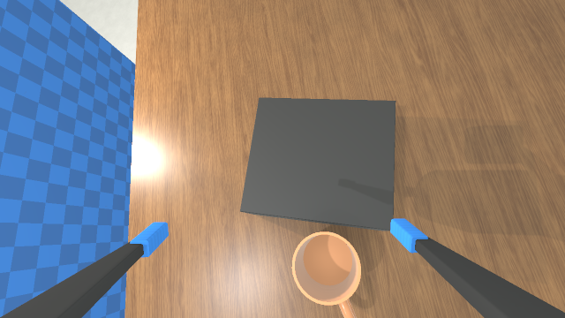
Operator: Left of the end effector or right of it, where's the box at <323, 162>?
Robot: right
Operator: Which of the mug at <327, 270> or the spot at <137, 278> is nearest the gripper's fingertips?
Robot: the mug at <327, 270>
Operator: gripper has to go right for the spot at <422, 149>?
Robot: yes
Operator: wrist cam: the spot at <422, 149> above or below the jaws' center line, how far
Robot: 0.6cm up
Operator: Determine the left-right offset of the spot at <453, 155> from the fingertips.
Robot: 24.4cm right
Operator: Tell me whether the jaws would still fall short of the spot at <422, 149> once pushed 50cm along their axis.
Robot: no
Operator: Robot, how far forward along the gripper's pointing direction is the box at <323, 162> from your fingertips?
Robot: 20.8cm
